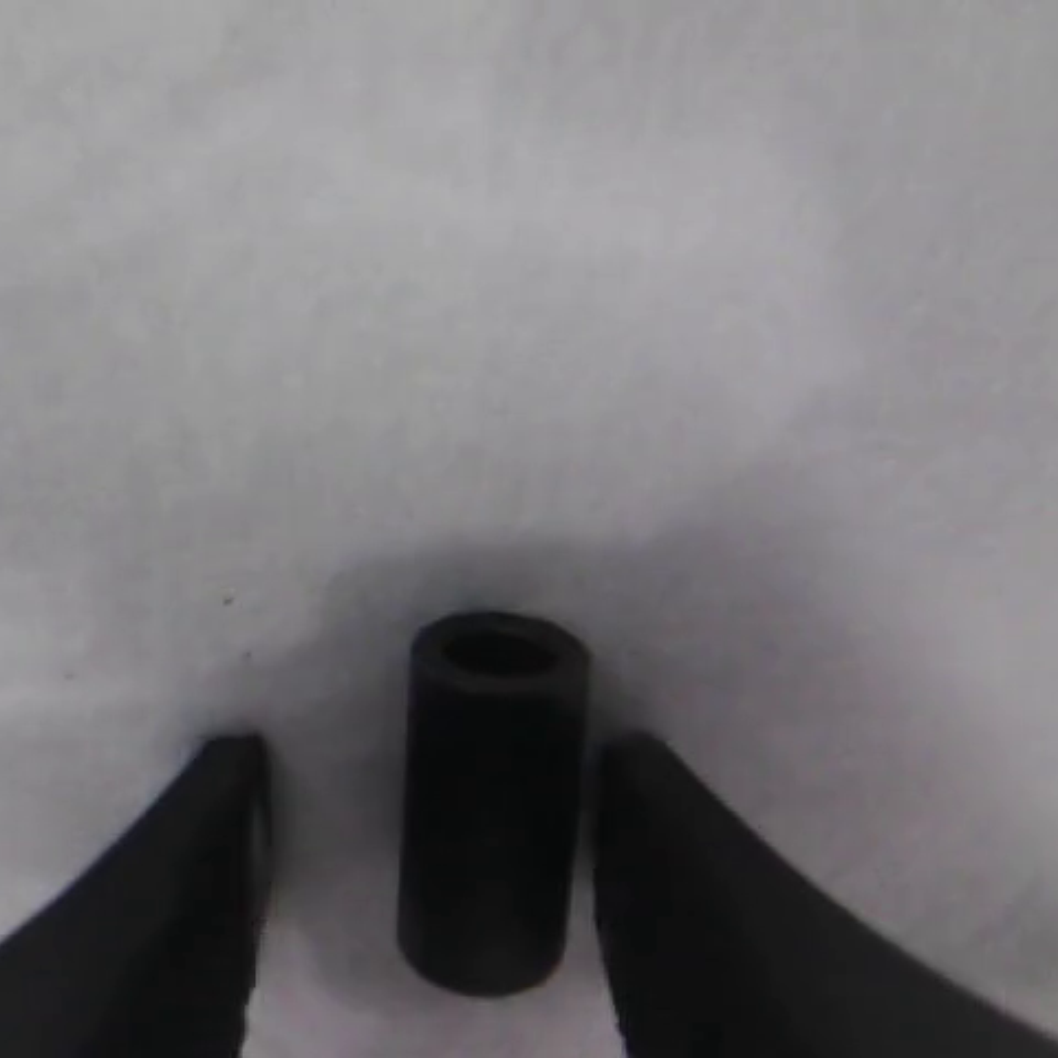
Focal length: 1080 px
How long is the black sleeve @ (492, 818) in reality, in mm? I'd say 39 mm.
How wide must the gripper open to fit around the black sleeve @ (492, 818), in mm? 18 mm, roughly.
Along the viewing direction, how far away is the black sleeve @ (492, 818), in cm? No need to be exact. It's roughly 11 cm from the lens.
